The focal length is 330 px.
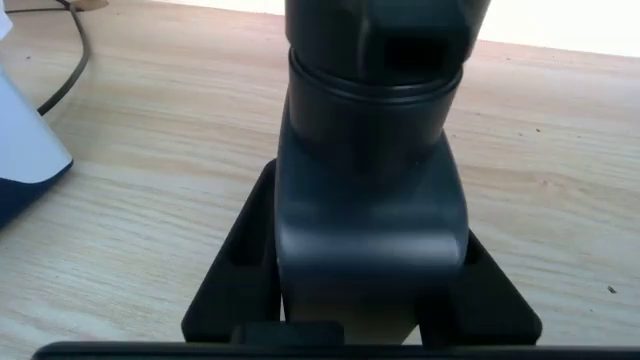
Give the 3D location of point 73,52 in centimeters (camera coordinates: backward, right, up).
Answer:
(-32.2, -24.3, 12.5)

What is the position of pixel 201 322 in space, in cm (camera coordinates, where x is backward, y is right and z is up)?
(-6.7, -2.4, -3.0)

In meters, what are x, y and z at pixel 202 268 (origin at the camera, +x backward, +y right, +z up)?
(-0.164, -0.058, -0.045)

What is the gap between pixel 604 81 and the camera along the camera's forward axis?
0.959ft

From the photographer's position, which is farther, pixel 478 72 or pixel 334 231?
pixel 478 72

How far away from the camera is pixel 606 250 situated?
177 millimetres

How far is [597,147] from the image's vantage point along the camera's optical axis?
0.763ft

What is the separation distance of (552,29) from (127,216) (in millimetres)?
410

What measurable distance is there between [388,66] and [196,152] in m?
0.19

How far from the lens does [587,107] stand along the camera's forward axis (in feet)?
0.87

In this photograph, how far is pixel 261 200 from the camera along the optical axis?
3.94 inches

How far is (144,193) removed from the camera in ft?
0.64

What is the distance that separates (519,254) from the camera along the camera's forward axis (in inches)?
6.83

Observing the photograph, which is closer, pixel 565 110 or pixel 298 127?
pixel 298 127

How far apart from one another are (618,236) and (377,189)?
19.6cm

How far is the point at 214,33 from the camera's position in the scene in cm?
35.6

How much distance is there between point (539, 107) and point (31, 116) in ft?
1.13

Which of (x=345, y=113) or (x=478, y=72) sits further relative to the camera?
(x=478, y=72)

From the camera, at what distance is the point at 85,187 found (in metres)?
0.20

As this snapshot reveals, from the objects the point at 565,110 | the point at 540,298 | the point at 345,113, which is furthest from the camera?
the point at 565,110

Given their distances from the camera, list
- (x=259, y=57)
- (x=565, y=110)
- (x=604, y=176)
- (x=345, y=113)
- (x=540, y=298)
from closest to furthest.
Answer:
1. (x=345, y=113)
2. (x=540, y=298)
3. (x=604, y=176)
4. (x=565, y=110)
5. (x=259, y=57)

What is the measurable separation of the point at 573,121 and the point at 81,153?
0.36m

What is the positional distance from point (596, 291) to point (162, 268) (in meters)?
0.22
